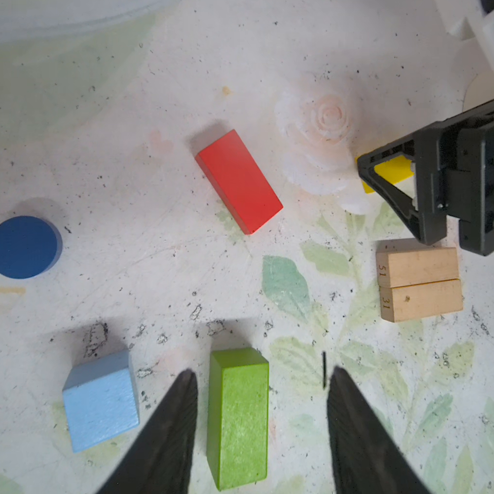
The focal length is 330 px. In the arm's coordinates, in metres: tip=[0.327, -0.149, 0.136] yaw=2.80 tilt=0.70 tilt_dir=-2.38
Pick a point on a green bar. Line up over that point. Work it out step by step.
Green bar: at (238, 388)
Going straight down, the gripper lands at: (191, 318)
Offset right in the picture: about 0.022 m
Offset up in the picture: about -0.033 m
Picture right, in the arm's axes = (cos(yaw), sin(yaw)) = (cos(2.80), sin(2.80)) = (-0.942, 0.335)
Picture up, in the arm's axes = (-sin(yaw), cos(yaw)) = (-0.335, -0.942)
Move = offset right * picture right + offset up * picture up = 0.022 * (-0.942, 0.335) + (-0.033) * (-0.335, -0.942) = (-0.010, 0.038) m
Target = tip + move = (0.327, -0.149) + (-0.010, 0.038) = (0.317, -0.111) m
Distance to move = sqrt((-0.010)^2 + 0.038^2) = 0.039 m
Lined up before moving (within 0.02 m)? 0.039 >= 0.02, so no
